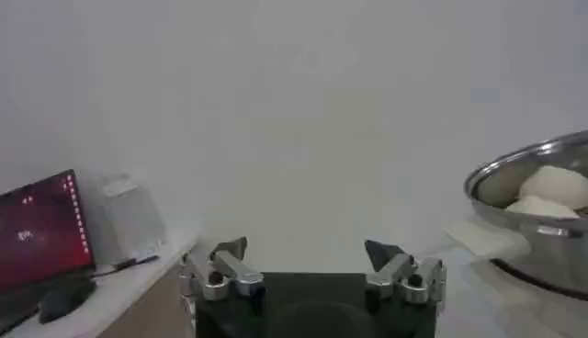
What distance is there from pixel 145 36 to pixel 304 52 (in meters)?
0.366

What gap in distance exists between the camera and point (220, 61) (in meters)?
0.673

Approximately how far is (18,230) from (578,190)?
113.7 centimetres

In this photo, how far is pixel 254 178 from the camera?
71.3 centimetres

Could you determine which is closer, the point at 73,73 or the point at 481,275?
the point at 481,275

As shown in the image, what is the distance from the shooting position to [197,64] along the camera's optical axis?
68.1cm

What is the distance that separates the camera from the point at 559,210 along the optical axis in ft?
1.067

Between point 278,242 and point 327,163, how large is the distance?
0.745ft

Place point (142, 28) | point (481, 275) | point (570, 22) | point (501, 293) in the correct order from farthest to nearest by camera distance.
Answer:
1. point (142, 28)
2. point (570, 22)
3. point (481, 275)
4. point (501, 293)

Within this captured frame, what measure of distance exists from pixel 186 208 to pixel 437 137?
1.976 ft

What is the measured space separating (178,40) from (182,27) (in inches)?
1.20

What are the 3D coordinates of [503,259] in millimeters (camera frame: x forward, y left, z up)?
(312, -220, -94)

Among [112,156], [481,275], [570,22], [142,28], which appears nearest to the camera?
[481,275]

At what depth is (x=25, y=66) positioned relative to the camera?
0.739m

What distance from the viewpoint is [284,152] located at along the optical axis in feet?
2.272

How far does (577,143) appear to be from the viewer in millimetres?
417

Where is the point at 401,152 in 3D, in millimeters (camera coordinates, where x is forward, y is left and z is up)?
(656, -236, 38)

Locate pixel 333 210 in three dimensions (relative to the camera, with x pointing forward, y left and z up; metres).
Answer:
(0.702, -0.097, -0.096)

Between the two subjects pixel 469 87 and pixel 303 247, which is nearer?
pixel 469 87

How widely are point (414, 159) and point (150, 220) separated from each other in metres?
0.650

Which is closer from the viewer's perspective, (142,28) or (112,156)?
(142,28)

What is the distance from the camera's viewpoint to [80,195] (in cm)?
77.2

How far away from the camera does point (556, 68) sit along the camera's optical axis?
1.895ft
